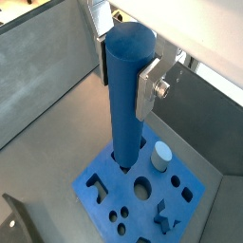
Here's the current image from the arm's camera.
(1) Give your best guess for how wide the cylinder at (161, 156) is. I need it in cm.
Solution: 4.3
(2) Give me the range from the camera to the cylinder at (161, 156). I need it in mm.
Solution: 332
